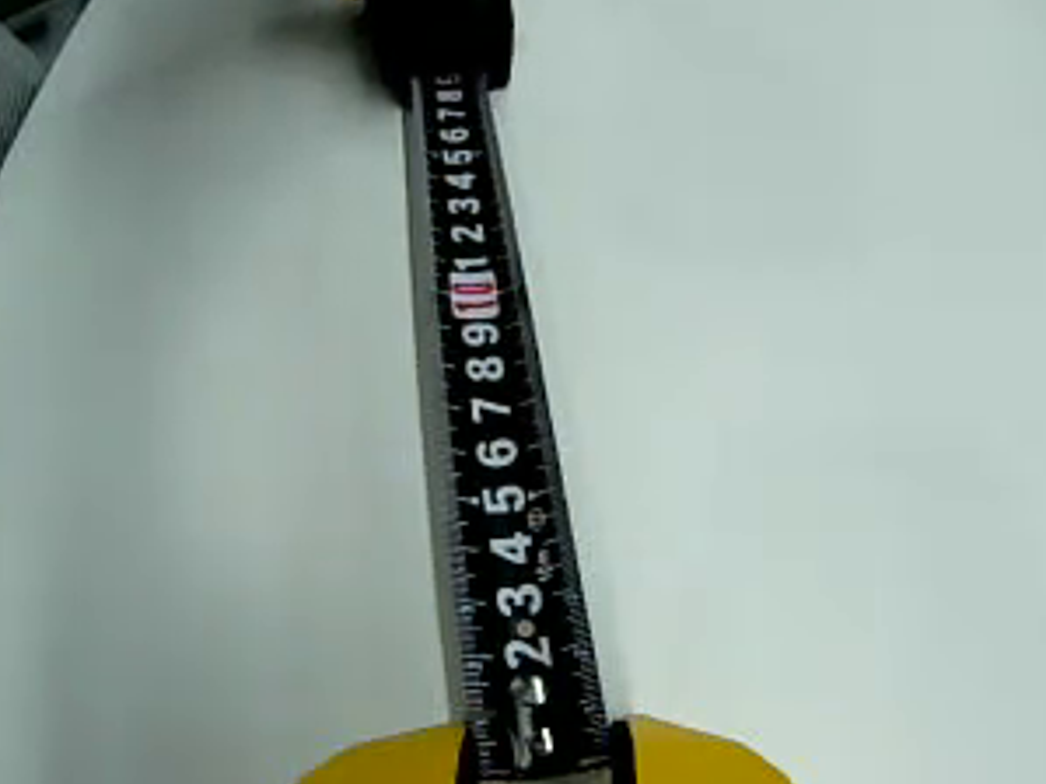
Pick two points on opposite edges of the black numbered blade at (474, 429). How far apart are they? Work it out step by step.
True size ≈ 2.5 cm
Edges: (428, 438), (549, 415)
Size in pixels = sqrt((549 - 428)^2 + (438 - 415)^2) = 123 px
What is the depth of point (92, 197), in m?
0.21
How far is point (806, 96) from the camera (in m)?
0.22
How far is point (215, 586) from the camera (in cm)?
14.2
